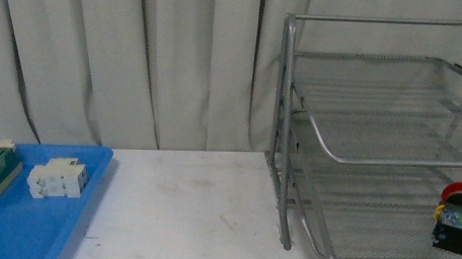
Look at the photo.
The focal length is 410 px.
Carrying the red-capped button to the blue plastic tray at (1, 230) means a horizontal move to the left in the frame.
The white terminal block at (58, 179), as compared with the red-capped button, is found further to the left in the image.
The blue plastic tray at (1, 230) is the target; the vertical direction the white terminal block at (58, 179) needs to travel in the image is down.
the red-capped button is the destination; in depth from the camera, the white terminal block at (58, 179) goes closer
